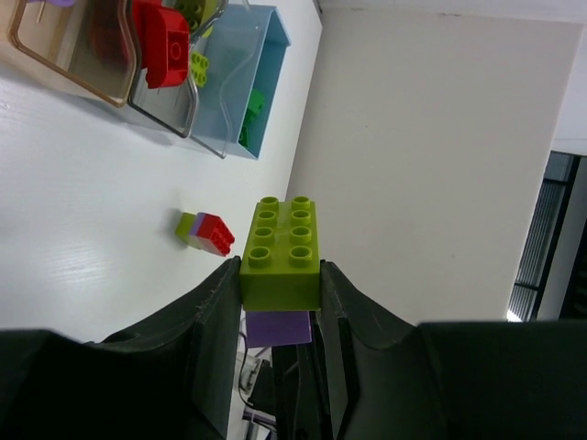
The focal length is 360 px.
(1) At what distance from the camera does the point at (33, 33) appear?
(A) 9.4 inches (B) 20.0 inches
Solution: A
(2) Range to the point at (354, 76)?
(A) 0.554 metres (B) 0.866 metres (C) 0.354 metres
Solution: B
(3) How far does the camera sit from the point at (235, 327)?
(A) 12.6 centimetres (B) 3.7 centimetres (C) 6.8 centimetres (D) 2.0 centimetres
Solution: A
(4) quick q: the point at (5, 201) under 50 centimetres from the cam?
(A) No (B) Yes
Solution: B
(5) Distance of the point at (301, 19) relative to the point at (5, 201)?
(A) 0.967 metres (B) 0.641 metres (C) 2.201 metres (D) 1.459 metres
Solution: B
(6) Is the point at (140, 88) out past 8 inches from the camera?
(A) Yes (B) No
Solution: A
